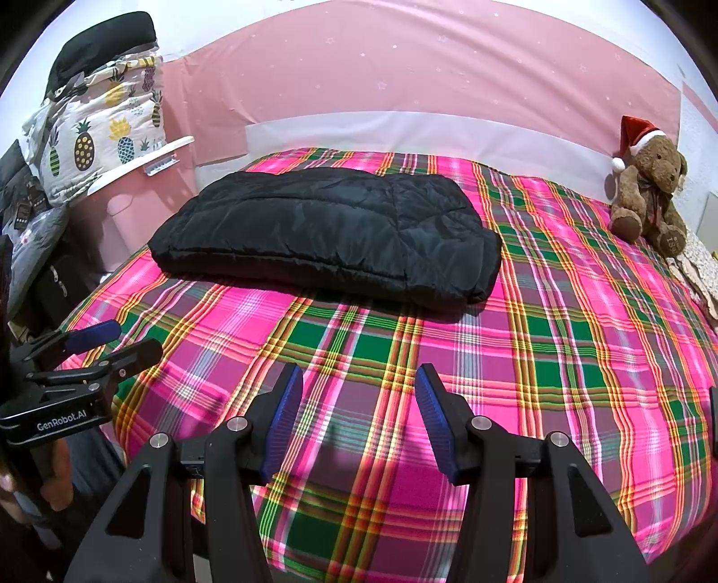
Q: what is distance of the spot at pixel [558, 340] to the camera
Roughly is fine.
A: 28 centimetres
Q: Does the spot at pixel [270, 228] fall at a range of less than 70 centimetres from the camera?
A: yes
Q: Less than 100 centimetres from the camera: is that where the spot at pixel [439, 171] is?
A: yes
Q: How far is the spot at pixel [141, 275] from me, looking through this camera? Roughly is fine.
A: 39 centimetres
